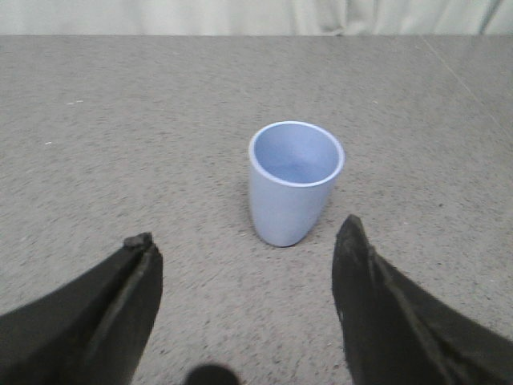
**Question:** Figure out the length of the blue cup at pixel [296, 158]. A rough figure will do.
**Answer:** 12 cm

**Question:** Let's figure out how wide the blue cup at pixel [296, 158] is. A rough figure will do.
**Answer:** 7 cm

